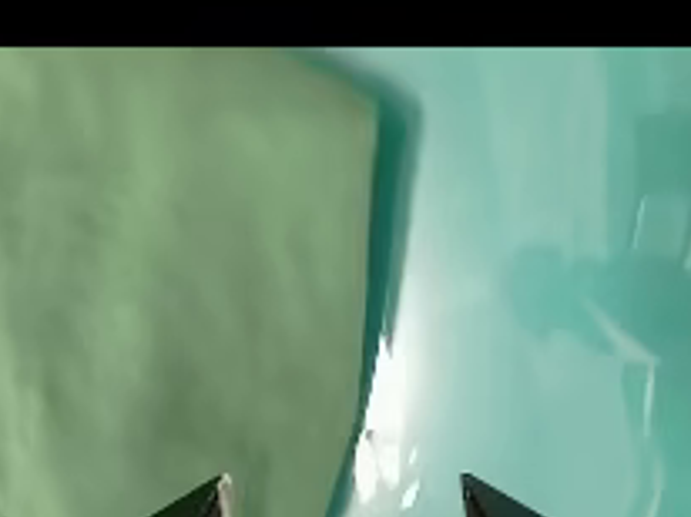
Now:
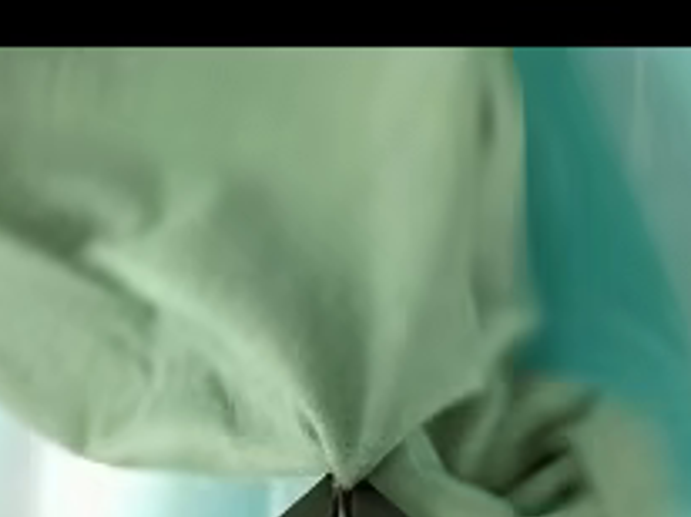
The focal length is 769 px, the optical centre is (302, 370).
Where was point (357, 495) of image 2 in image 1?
on the gripper
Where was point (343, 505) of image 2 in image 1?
on the gripper
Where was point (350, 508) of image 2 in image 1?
on the gripper
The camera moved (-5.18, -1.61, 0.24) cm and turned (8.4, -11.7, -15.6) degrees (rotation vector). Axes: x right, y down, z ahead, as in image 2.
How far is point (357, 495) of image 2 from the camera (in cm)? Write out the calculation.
Same point in image 1: it moves with the camera, so can't triangulate
Depth by eye: about 15.3 cm
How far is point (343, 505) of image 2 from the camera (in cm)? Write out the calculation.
Same point in image 1: it moves with the camera, so can't triangulate
Depth by eye: about 15.0 cm
